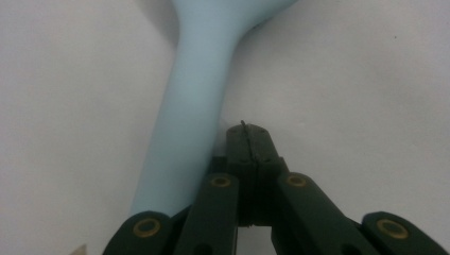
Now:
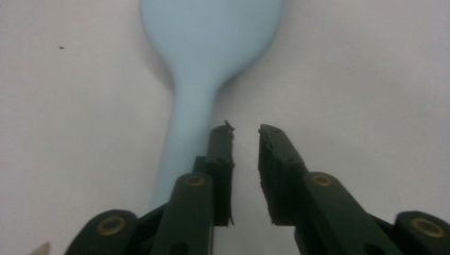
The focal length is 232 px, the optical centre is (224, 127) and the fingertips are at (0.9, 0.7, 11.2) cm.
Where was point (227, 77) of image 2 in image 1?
[249, 25]
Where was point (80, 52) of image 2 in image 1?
out of view
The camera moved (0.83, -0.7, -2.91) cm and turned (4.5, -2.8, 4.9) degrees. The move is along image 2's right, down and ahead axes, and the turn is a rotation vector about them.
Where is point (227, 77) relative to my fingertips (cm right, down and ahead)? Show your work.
Match in image 1: (249, 25)
Lens distortion: small
Without the rotation = (249, 25) rotated by (-4.5, 2.8, -4.9) degrees = (252, 43)
Parallax in y = 43 - 77 = -34 px
Pixels from centre = 43 - 127 = -84 px
Depth = (focal length * move down - pixels from centre * move ahead) / parallax = (232 * (-0.7) - (-84) * (-2.91)) / (-34) = (-162.4 - 244.44) / (-34) = -406.84 / (-34) = 12.0 cm
Right of the camera = (x - centre x) * depth / focal length = (227 - 224) * 12.0 / 232 = 0.2 cm
Down from the camera = (y - centre y) * depth / focal length = (77 - 127) * 12.0 / 232 = -2.6 cm
From the fingertips = (right, down, depth) - fingertips = (0.2, -2.6, 12.0) - (0.9, 0.7, 11.2) = (-0.7, -3.3, 0.8) cm
Between the fingers? no
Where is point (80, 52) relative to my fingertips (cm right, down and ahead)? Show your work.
Match in image 1: out of view, so can't triangulate
Depth: about 14.7 cm
Right of the camera: about -9.3 cm
Down from the camera: about -4.8 cm
From the fingertips = (right, down, depth) - fingertips = (-9.3, -4.8, 14.7) - (0.9, 0.7, 11.2) = (-10.2, -5.5, 3.5) cm
Between the fingers? no
